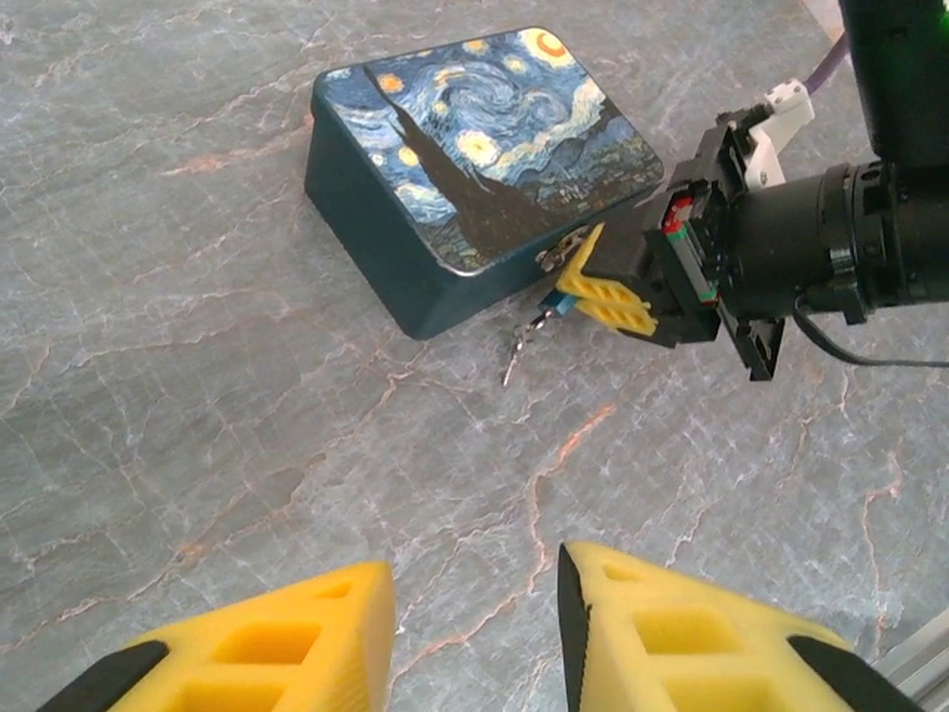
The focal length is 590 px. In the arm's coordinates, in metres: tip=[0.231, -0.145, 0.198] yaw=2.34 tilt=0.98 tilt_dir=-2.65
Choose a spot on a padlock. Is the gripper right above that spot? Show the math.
Padlock: at (556, 307)
Spot straight below the gripper: (315, 623)
Offset right in the picture: about 0.104 m
Offset up in the picture: about 0.154 m
Picture right, in the arm's axes = (cos(yaw), sin(yaw)) = (cos(2.34), sin(2.34)) = (-0.696, 0.718)
Picture up, in the arm's axes = (-sin(yaw), cos(yaw)) = (-0.718, -0.696)
Move = offset right * picture right + offset up * picture up = 0.104 * (-0.696, 0.718) + 0.154 * (-0.718, -0.696) = (-0.183, -0.033) m
Goal = tip + move = (0.231, -0.145) + (-0.183, -0.033) = (0.048, -0.178) m
Length of the move = sqrt((-0.183)^2 + (-0.033)^2) = 0.186 m
Lined up (within 0.02 m)? 0.186 >= 0.02, so no
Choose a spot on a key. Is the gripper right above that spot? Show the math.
Key: at (518, 352)
Spot straight below the gripper: (315, 623)
Offset right in the picture: about 0.102 m
Offset up in the picture: about 0.148 m
Picture right, in the arm's axes = (cos(yaw), sin(yaw)) = (cos(2.34), sin(2.34)) = (-0.696, 0.718)
Picture up, in the arm's axes = (-sin(yaw), cos(yaw)) = (-0.718, -0.696)
Move = offset right * picture right + offset up * picture up = 0.102 * (-0.696, 0.718) + 0.148 * (-0.718, -0.696) = (-0.177, -0.030) m
Goal = tip + move = (0.231, -0.145) + (-0.177, -0.030) = (0.054, -0.175) m
Length of the move = sqrt((-0.177)^2 + (-0.030)^2) = 0.180 m
Lined up (within 0.02 m)? 0.180 >= 0.02, so no
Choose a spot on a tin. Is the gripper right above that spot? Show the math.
Tin: at (482, 149)
Spot straight below the gripper: (315, 623)
Offset right in the picture: about 0.049 m
Offset up in the picture: about 0.219 m
Picture right, in the arm's axes = (cos(yaw), sin(yaw)) = (cos(2.34), sin(2.34)) = (-0.696, 0.718)
Picture up, in the arm's axes = (-sin(yaw), cos(yaw)) = (-0.718, -0.696)
Move = offset right * picture right + offset up * picture up = 0.049 * (-0.696, 0.718) + 0.219 * (-0.718, -0.696) = (-0.191, -0.117) m
Goal = tip + move = (0.231, -0.145) + (-0.191, -0.117) = (0.040, -0.262) m
Length of the move = sqrt((-0.191)^2 + (-0.117)^2) = 0.224 m
Lined up (within 0.02 m)? 0.224 >= 0.02, so no
